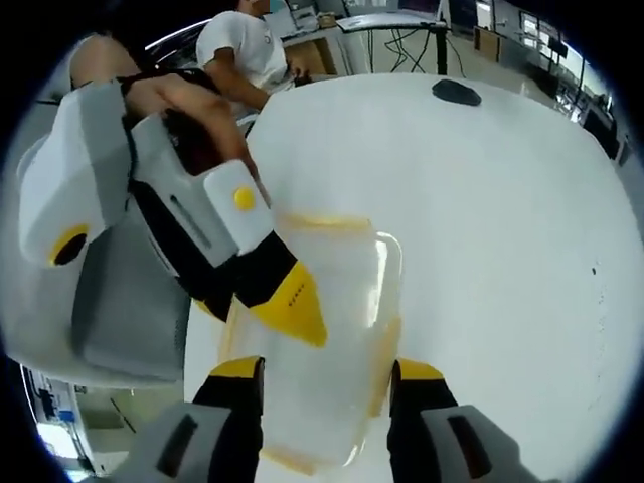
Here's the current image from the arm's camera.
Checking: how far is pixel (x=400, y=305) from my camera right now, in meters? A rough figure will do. Approximately 0.18 meters.
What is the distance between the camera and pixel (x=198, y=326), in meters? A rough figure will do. Approximately 0.23 meters.
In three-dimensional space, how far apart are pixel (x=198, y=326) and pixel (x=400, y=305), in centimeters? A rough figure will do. Approximately 25 centimeters.
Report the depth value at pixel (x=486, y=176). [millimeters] Approximately 202 millimeters.
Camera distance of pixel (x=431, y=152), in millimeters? Approximately 236 millimeters.
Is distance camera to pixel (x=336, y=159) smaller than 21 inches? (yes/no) Yes.
